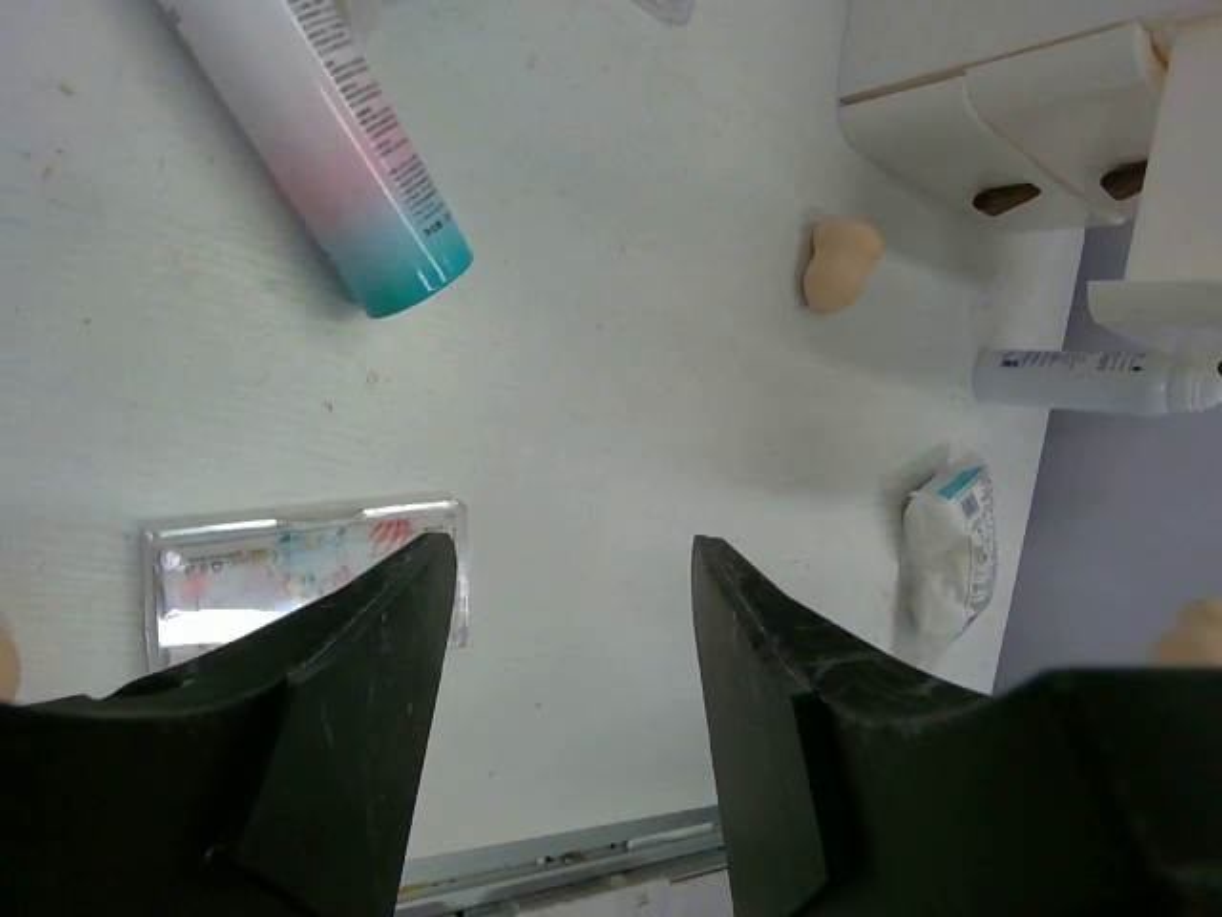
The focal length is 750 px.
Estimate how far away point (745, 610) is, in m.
0.101
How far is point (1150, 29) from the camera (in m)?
0.325
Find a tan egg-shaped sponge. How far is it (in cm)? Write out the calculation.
Position in the image: (850, 247)
Opposite edges: (814, 310), (859, 220)
Span in pixels = √((859 − 814)² + (310 − 220)²) = 101 px
Physical span ≈ 5.5 cm
Depth = focal length × physical span ÷ span in pixels = 750 × 5.5 ÷ 101 = 40.8 cm
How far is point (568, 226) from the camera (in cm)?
33.6
